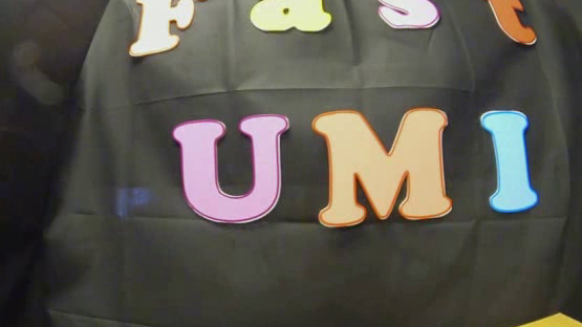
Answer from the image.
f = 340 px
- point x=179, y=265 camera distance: 0.757 metres
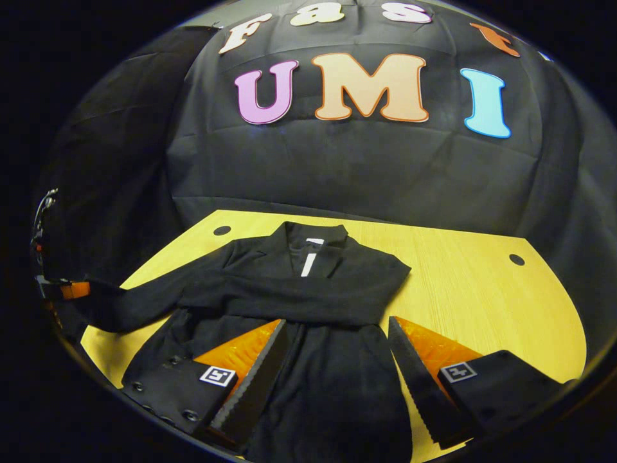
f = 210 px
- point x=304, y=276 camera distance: 0.360 metres
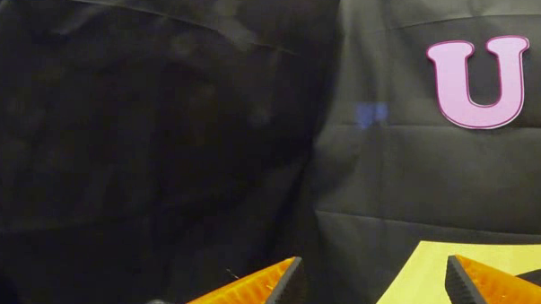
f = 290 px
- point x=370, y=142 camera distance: 0.869 metres
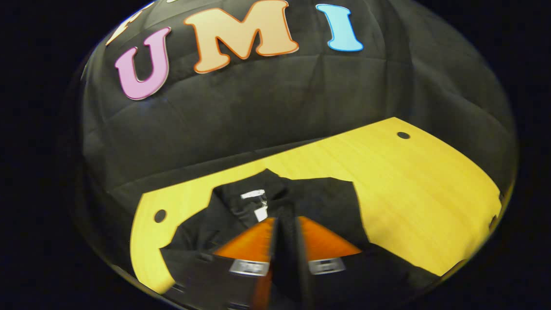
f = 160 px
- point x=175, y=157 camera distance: 0.494 metres
